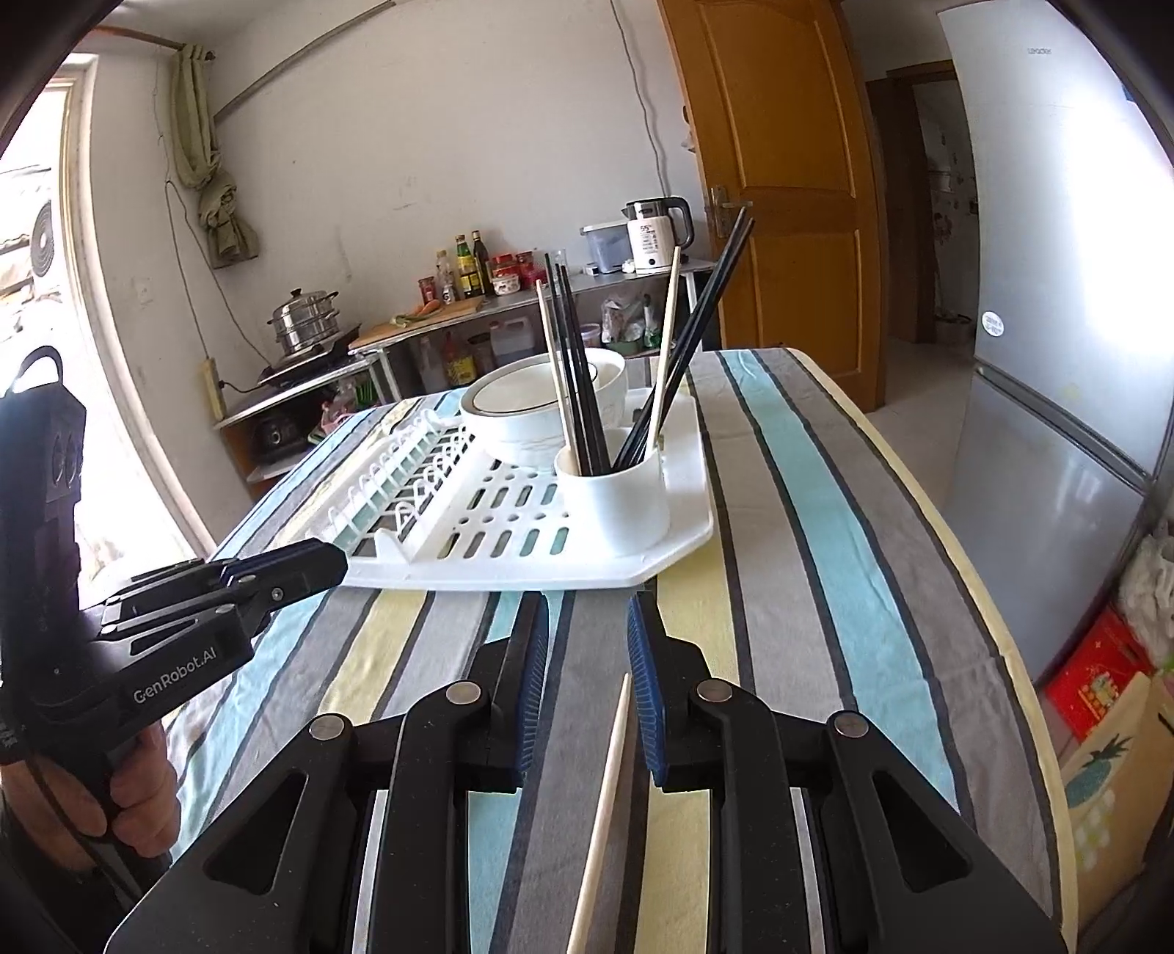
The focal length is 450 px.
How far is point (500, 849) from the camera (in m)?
0.15
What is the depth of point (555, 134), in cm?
131.8
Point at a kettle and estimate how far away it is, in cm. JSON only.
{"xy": [650, 216], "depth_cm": 117.3}
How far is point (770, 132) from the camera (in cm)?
107.2
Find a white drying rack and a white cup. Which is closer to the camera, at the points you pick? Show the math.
White drying rack: at (425, 511), depth ≈ 36.2 cm
White cup: at (617, 511), depth ≈ 27.0 cm
Comparison: 27.0 < 36.2
Closer to the camera: white cup
